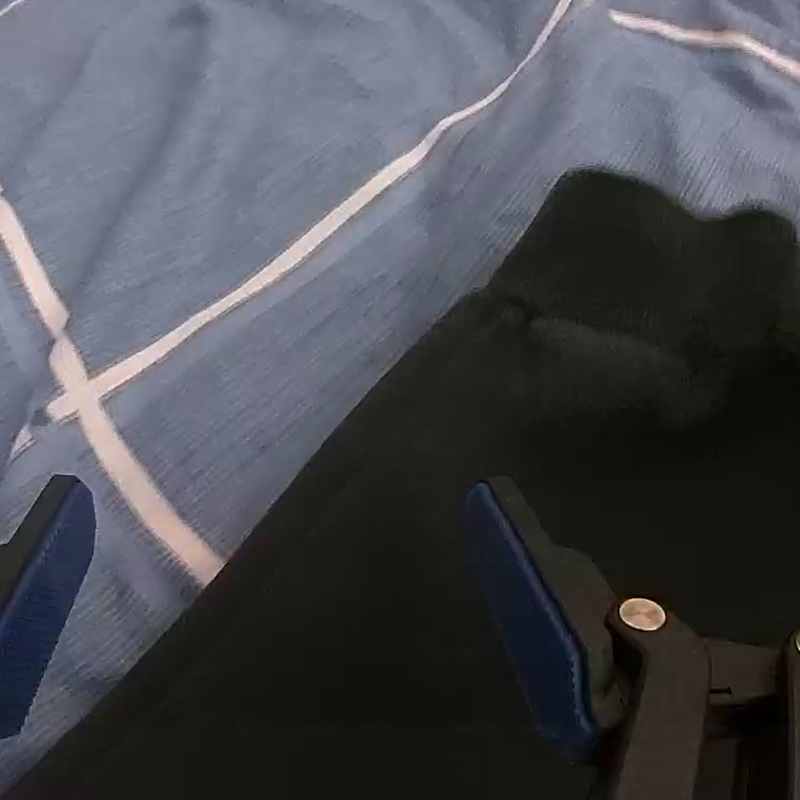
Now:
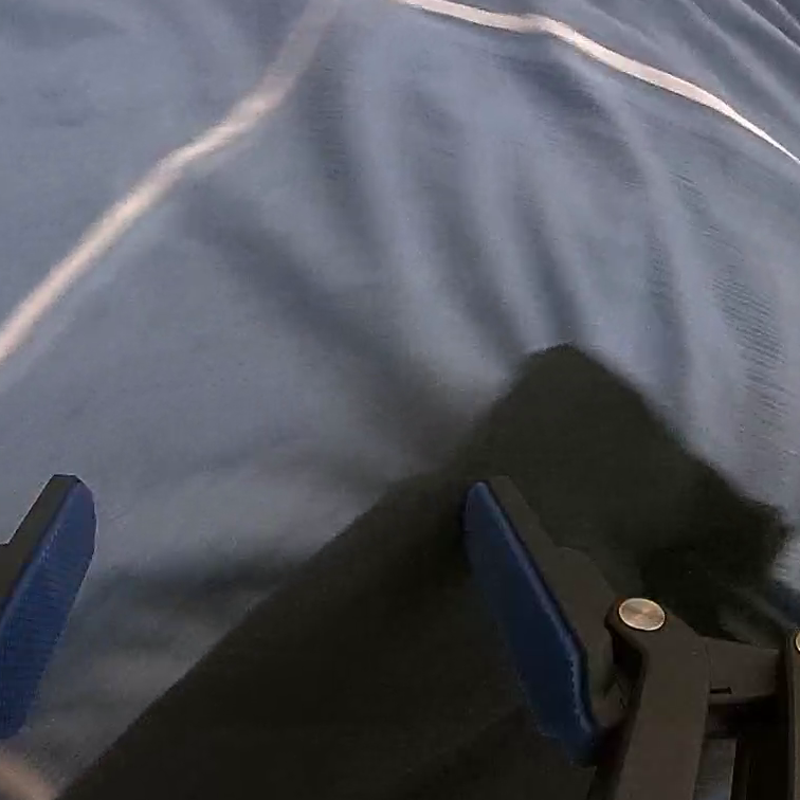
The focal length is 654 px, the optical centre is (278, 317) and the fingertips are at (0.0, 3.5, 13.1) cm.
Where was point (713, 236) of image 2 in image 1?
out of view
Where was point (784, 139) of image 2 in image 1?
out of view
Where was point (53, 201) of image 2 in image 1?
[334, 149]
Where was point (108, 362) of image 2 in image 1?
[394, 272]
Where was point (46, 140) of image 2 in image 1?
[323, 101]
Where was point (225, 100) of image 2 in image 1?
[481, 82]
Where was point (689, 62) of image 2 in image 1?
out of view
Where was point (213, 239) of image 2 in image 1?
[476, 187]
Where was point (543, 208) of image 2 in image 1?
[748, 173]
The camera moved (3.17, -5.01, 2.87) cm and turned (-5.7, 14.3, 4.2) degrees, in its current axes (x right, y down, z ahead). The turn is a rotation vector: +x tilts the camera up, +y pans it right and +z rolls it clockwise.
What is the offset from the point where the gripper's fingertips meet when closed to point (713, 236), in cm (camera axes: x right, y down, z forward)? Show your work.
Match in image 1: out of view, so can't triangulate
Depth by eye ≈ 19.1 cm
Right of the camera ≈ 15.3 cm
Down from the camera ≈ -2.8 cm
Offset = (right, down, depth) - fingertips = (15.3, -2.8, 19.1) - (0.0, 3.5, 13.1) = (15.3, -6.3, 6.0) cm
Would closing now pinch that exact spot? no
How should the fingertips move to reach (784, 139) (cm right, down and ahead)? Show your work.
Match in image 1: out of view, so can't triangulate
Depth by eye ≈ 21.1 cm
Right of the camera ≈ 21.8 cm
Down from the camera ≈ -7.7 cm
Offset = (right, down, depth) - fingertips = (21.8, -7.7, 21.1) - (0.0, 3.5, 13.1) = (21.8, -11.2, 8.0) cm
Would closing now pinch that exact spot? no
